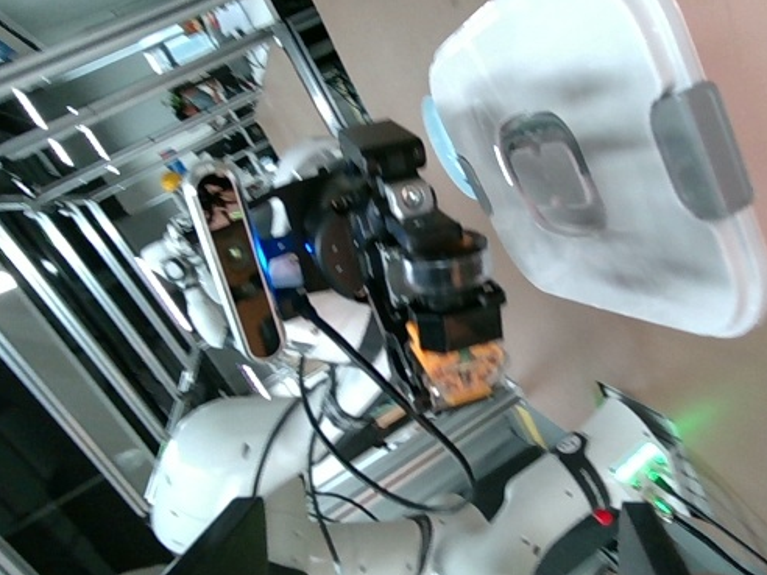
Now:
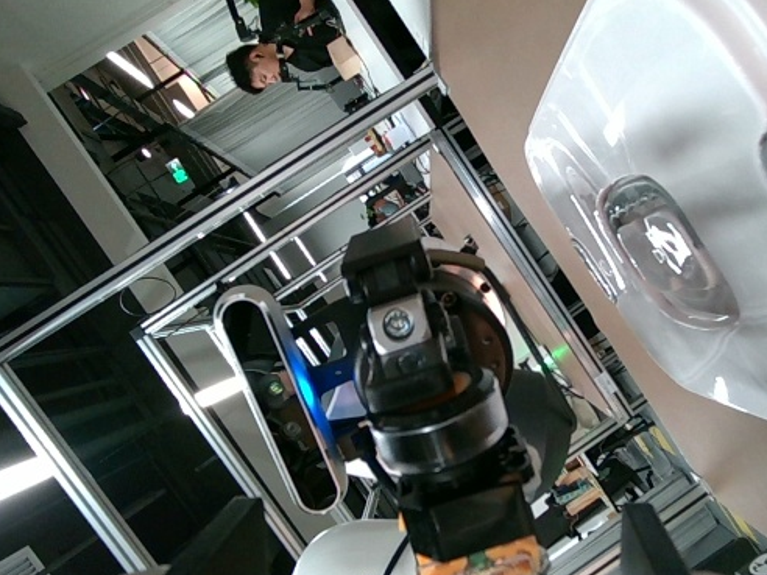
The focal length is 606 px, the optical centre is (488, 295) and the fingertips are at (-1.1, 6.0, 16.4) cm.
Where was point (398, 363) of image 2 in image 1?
[414, 223]
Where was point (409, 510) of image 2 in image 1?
[422, 322]
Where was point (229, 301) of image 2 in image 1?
[202, 173]
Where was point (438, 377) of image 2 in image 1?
[456, 233]
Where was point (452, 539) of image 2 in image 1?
[453, 338]
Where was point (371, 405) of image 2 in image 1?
[410, 247]
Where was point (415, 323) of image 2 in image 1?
[425, 197]
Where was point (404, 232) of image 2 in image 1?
[406, 129]
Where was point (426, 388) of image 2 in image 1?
[448, 239]
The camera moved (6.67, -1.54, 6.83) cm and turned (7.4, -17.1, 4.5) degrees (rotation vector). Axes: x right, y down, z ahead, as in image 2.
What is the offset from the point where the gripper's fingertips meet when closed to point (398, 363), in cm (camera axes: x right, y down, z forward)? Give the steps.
Same point in image 1: (414, 223)
Lens distortion: small
Corrected for the turn = (414, 223) rotated by (-7.4, 17.1, -4.5) degrees = (594, 301)
Disparity in x = 594 - 398 = 196 px
Pixels from centre = 594 - 488 = 106 px
Depth = (focal length · move right - pixels from centre · move ahead) / disparity = (606 · 6.67 - 106 · 6.83) / 196 = (4042.02 - 723.98) / 196 = 3318.04 / 196 = 16.9 cm
Right of the camera = (x - centre x) · depth / focal length = (398 - 488) · 16.9 / 606 = -2.5 cm
Down from the camera = (y - centre y) · depth / focal length = (363 - 295) · 16.9 / 606 = 1.9 cm
Offset = (right, down, depth) - fingertips = (-2.5, 1.9, 16.9) - (-1.1, 6.0, 16.4) = (-1.4, -4.1, 0.5) cm
Would the fingertips close on that exact spot? no
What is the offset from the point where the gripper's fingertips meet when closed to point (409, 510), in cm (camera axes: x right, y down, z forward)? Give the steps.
Same point in image 1: (422, 322)
Lens distortion: small
Corrected for the turn = (422, 322) rotated by (-7.4, 17.1, -4.5) degrees = (611, 401)
Disparity in x = 611 - 409 = 202 px
Pixels from centre = 611 - 488 = 123 px
Depth = (focal length · move right - pixels from centre · move ahead) / disparity = (606 · 6.67 - 123 · 6.83) / 202 = (4042.02 - 840.09) / 202 = 3201.93 / 202 = 15.9 cm
Right of the camera = (x - centre x) · depth / focal length = (409 - 488) · 15.9 / 606 = -2.1 cm
Down from the camera = (y - centre y) · depth / focal length = (510 - 295) · 15.9 / 606 = 5.6 cm
Offset = (right, down, depth) - fingertips = (-2.1, 5.6, 15.9) - (-1.1, 6.0, 16.4) = (-1.0, -0.4, -0.5) cm
Would the fingertips close on that exact spot? yes
